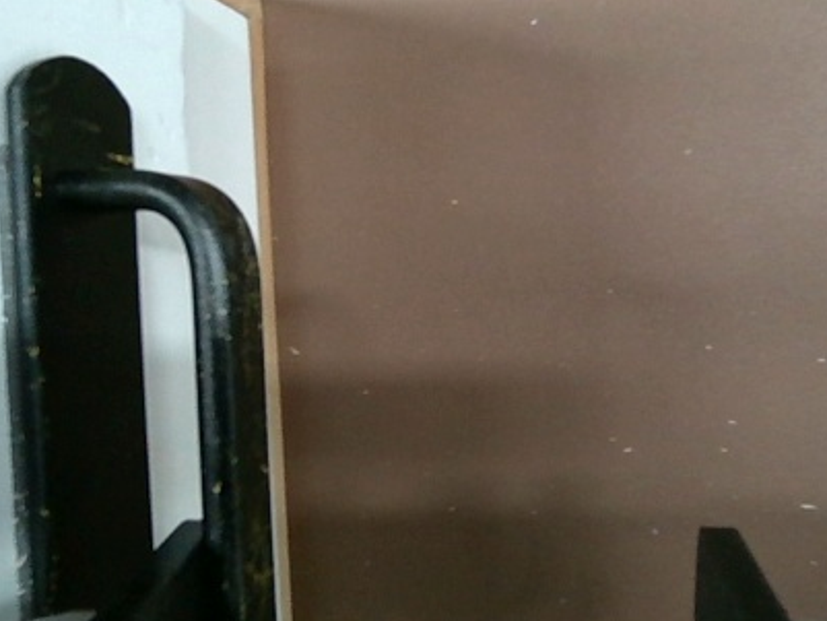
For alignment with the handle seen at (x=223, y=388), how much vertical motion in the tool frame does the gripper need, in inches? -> up: 1.8
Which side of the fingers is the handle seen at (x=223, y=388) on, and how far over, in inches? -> left: 1.5
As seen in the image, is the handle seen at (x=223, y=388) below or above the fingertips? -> above
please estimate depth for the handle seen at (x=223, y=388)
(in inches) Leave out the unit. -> 5.3
